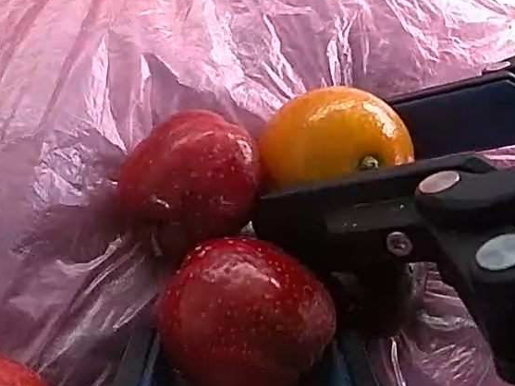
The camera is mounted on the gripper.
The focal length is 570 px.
**Question:** False or true: from the camera, it is false that the red apple at (246, 319) is left of the orange at (328, 131)?
**Answer:** false

**Question:** A vertical partition drawn in the image halfway between the orange at (328, 131) and the red apple at (246, 319) splits the picture in two. Which part holds the red apple at (246, 319): right or left?
**Answer:** left

